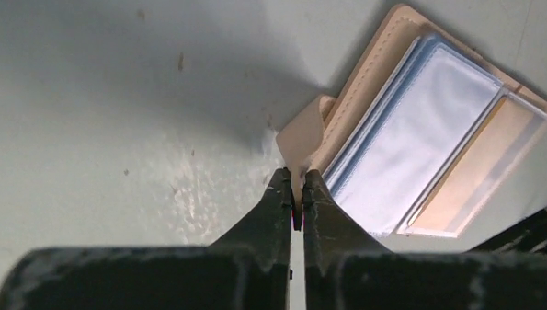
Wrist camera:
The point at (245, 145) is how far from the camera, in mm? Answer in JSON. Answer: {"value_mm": 147}
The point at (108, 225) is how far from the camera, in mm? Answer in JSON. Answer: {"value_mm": 145}
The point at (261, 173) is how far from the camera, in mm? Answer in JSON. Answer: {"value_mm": 159}
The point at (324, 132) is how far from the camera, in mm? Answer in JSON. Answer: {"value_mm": 154}
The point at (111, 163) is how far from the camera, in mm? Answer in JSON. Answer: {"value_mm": 130}
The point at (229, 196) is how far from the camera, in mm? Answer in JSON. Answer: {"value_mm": 160}
